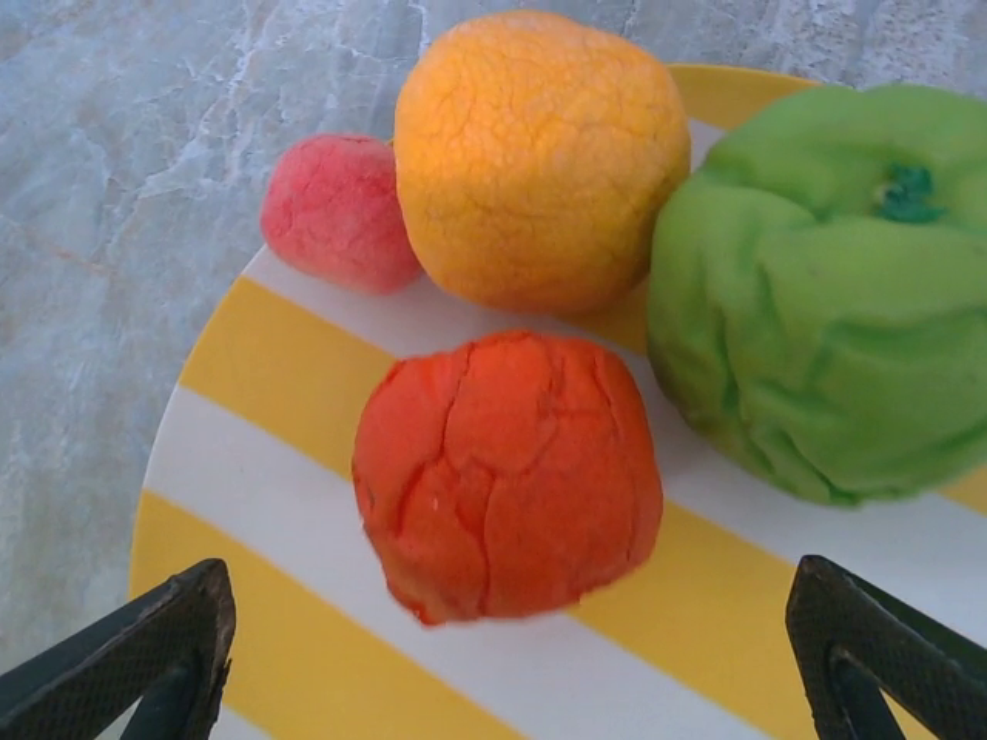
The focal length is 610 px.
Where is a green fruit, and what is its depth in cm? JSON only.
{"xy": [818, 292], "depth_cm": 8.6}
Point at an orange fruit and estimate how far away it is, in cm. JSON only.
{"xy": [509, 484], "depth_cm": 9.5}
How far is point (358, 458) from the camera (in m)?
0.107
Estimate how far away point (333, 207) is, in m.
0.133
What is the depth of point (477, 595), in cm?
9.5
